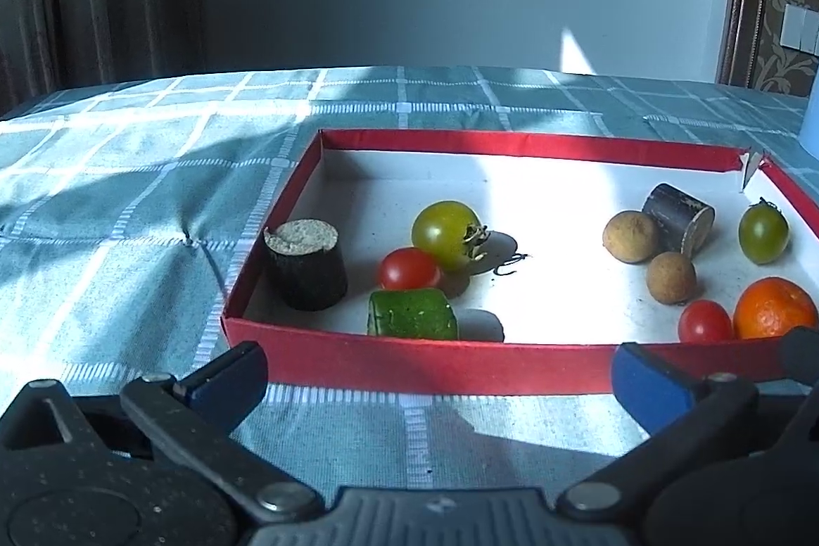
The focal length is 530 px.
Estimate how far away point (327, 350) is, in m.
0.179
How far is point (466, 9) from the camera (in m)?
1.059
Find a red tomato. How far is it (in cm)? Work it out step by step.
Pixel: (406, 269)
Opposite edges: (378, 268), (439, 268)
Size in the image = 439 − 378 = 61 px
Actual size ≈ 2.7 cm
Distance from the camera = focal length × actual size / size in the image = 530 × 2.7 / 61 = 23.5 cm
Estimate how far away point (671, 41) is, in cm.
99.9
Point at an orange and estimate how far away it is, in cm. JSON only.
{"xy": [773, 305], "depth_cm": 19.8}
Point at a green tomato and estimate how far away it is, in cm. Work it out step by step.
Pixel: (449, 231)
Opposite edges: (422, 211), (480, 258)
Size in the image = √((480 − 422)² + (258 − 211)²) = 75 px
Actual size ≈ 3.6 cm
Distance from the camera = focal length × actual size / size in the image = 530 × 3.6 / 75 = 25.4 cm
